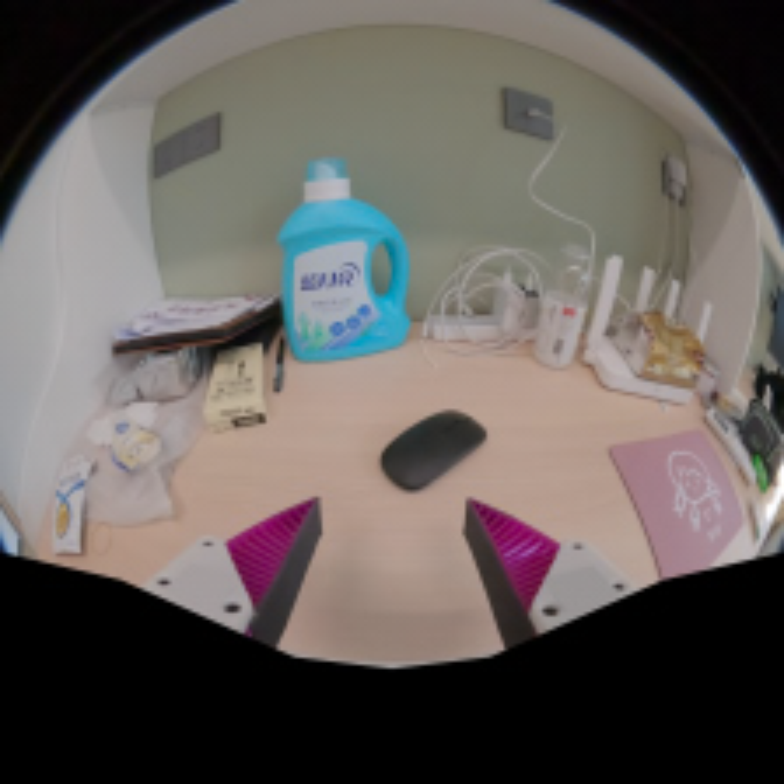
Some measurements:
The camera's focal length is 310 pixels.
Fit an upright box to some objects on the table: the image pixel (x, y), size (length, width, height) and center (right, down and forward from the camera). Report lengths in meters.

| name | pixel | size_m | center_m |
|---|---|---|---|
| black computer mouse | [432, 446] | [0.099, 0.050, 0.025] | [0.038, 0.055, 0.281] |

